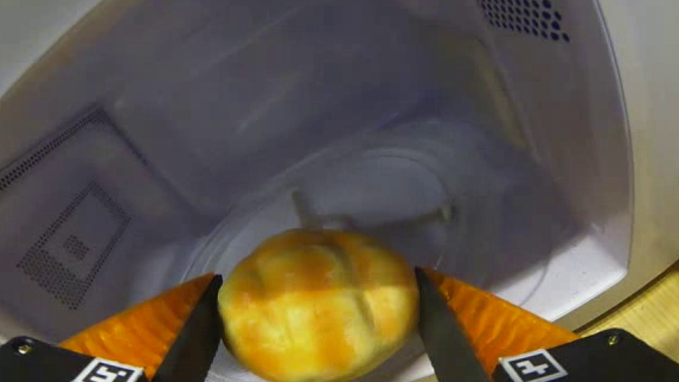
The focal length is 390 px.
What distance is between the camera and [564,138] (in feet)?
0.414

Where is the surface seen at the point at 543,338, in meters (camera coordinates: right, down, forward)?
(0.058, 0.051, 0.093)

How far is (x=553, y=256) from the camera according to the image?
14.2 centimetres

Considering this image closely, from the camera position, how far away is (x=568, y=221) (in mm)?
152

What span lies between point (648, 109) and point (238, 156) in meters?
0.281

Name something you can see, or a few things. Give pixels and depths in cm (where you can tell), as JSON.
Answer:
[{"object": "round glass turntable", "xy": [447, 205]}, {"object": "open microwave", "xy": [281, 76], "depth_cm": 27.0}]

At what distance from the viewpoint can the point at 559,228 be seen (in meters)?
0.152

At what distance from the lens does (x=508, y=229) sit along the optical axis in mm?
168

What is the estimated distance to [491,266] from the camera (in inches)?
6.32

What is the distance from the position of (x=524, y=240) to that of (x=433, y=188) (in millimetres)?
67

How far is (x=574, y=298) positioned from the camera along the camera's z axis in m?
0.124

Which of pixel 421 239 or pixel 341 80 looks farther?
pixel 341 80

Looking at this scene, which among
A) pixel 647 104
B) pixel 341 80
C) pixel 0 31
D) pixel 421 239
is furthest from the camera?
pixel 341 80

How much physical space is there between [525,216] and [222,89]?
0.226m

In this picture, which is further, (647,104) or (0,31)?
(647,104)

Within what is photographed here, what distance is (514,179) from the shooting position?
0.604 feet

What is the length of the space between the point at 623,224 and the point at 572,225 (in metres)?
0.036

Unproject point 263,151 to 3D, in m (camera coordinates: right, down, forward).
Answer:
(-0.060, -0.035, 0.304)
